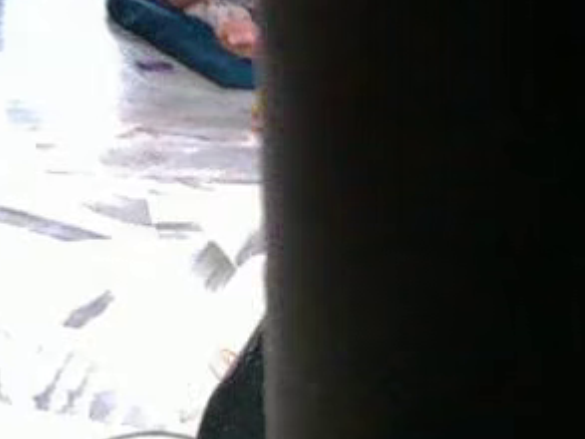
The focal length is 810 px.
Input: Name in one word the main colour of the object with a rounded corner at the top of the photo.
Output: Blue
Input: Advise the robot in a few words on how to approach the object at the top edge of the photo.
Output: Slowly, avoiding the skin beside it
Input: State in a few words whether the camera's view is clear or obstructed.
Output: Obstructed on the right side
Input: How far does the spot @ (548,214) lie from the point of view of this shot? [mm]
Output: 56 millimeters
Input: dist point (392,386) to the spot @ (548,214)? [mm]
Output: 18 millimeters
